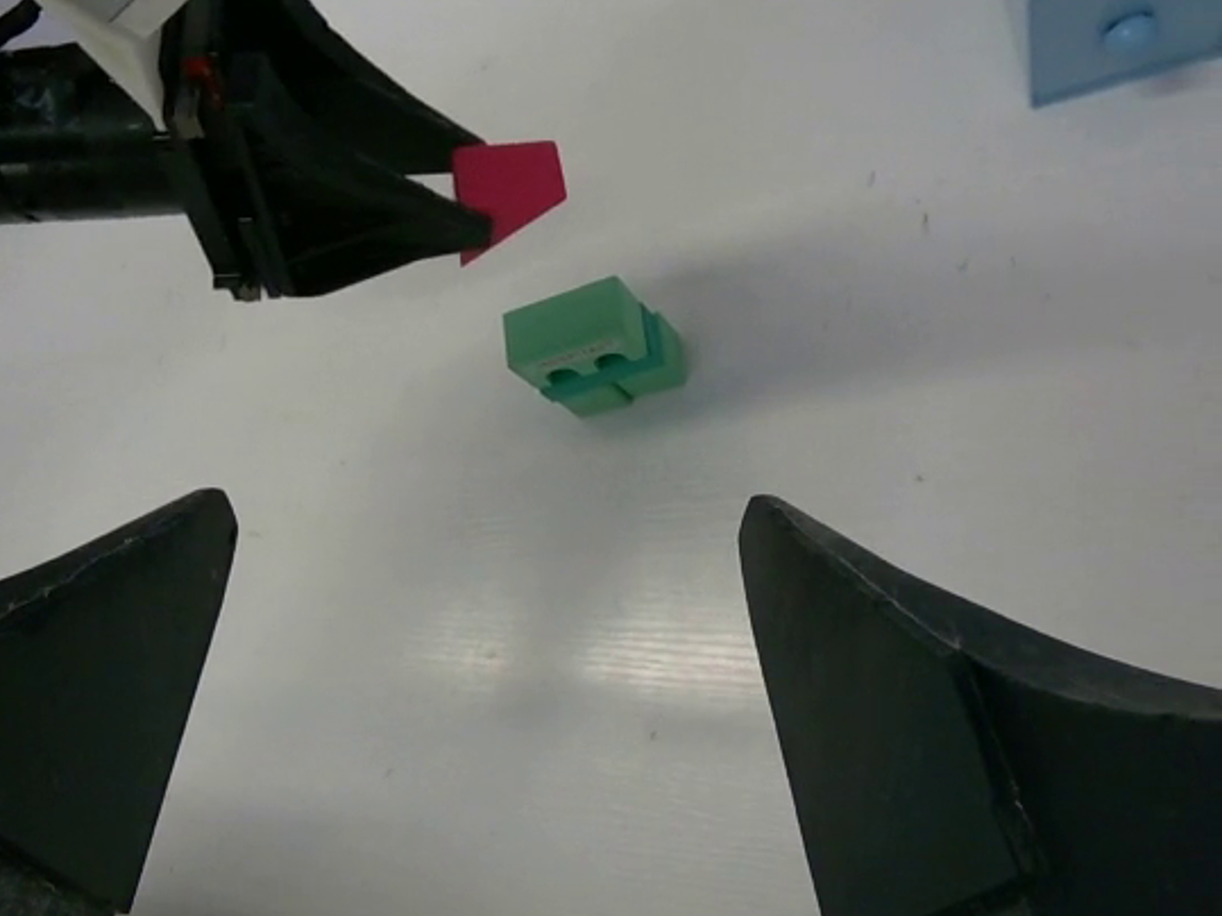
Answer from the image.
Is the 1.4 in finger gap wide enough to fit the notched green block at x=590, y=348? Reply YES or NO. Answer: NO
Assuming the red block at x=508, y=184 stays put, should the notched green block at x=590, y=348 be carried down or up in the picture to reach it? Answer: up
